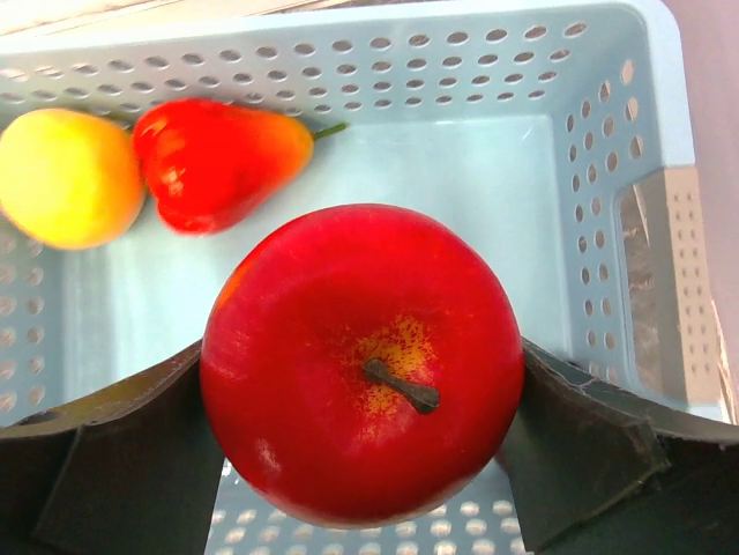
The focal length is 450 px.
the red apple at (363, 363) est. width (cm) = 7.0
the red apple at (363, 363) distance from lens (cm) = 9.3
